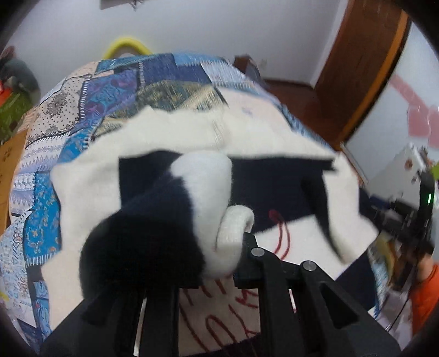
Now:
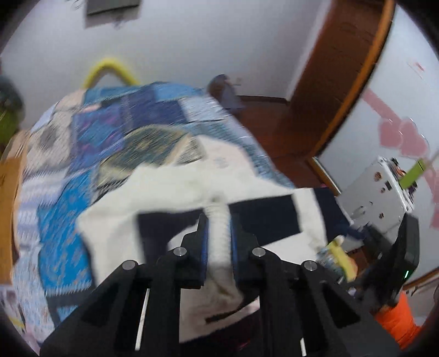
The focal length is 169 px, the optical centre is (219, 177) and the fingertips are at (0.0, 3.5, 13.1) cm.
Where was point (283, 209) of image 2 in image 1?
[318, 174]
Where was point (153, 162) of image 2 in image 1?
[163, 108]
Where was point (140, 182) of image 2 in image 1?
[141, 125]
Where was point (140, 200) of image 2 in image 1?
[136, 146]
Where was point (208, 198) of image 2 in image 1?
[221, 143]
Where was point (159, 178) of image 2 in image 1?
[167, 122]
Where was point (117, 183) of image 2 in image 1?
[114, 130]
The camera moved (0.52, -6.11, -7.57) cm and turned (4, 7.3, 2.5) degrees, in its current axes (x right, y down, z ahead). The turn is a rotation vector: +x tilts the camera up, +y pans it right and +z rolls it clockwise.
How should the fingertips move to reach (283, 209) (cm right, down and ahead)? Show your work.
Same point in image 1: (318, 174)
Lens distortion: too large to triangulate
Depth by eye ≈ 32.3 cm
Right of the camera ≈ 13.1 cm
Down from the camera ≈ 6.6 cm
From the fingertips = (right, down, depth) − fingertips = (13.1, 6.6, 32.3) − (0.0, 3.5, 13.1) = (13.1, 3.1, 19.2) cm
Between the fingers? no
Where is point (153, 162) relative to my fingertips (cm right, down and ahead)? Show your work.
Same point in image 1: (163, 108)
Lens distortion: too large to triangulate
Depth by eye ≈ 32.8 cm
Right of the camera ≈ -13.6 cm
Down from the camera ≈ -3.1 cm
From the fingertips = (right, down, depth) − fingertips = (-13.6, -3.1, 32.8) − (0.0, 3.5, 13.1) = (-13.6, -6.6, 19.7) cm
Between the fingers? no
